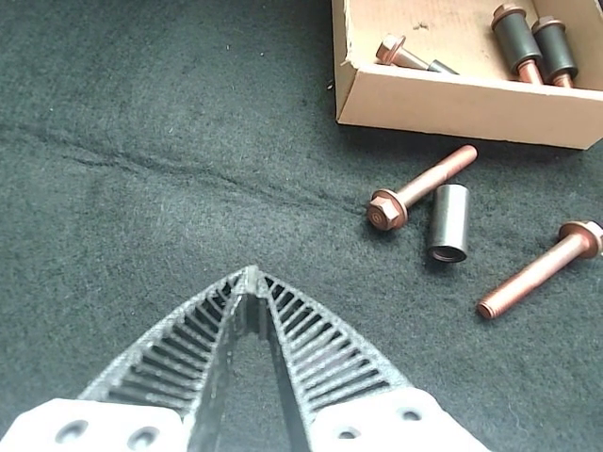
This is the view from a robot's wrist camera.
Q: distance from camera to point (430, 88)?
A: 21.7 centimetres or so.
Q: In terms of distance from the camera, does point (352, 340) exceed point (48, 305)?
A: Nope
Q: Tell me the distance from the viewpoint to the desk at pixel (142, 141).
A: 21.5 centimetres or so.
